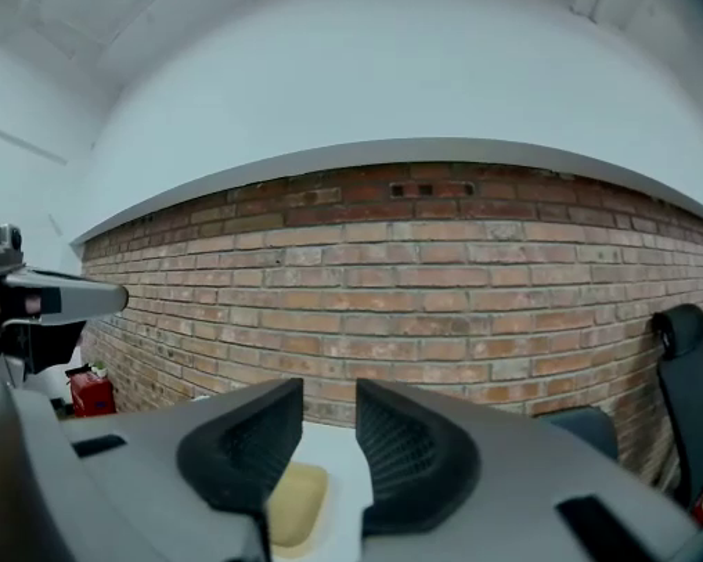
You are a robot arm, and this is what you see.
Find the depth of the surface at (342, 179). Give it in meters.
Approximately 0.547 m.
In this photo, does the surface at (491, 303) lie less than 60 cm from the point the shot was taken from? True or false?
True.
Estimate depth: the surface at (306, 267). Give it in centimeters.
Approximately 54.3 cm.
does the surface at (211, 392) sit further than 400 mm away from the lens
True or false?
True.
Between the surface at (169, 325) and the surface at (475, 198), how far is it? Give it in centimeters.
Approximately 108.5 cm.
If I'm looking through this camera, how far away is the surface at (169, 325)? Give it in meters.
Approximately 0.609 m.
